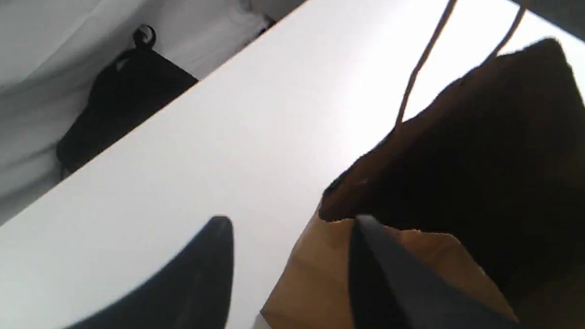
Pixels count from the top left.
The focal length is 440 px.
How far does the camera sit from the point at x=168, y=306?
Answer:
About 7.3 cm
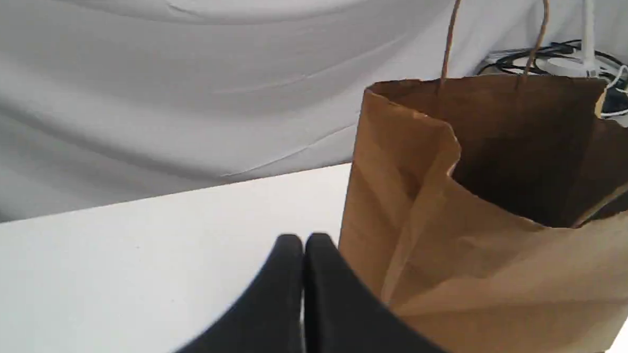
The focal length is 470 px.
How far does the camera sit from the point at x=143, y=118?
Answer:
About 114.3 cm
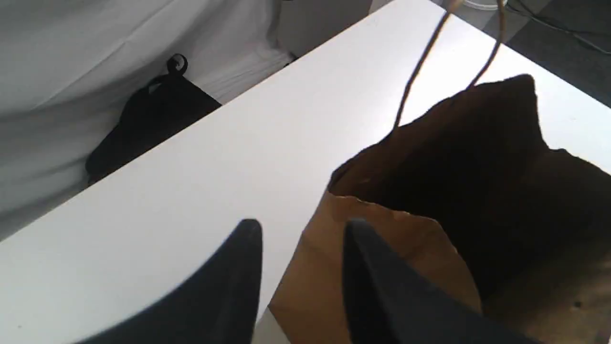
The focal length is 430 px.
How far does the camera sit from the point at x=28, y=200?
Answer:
About 117.5 cm
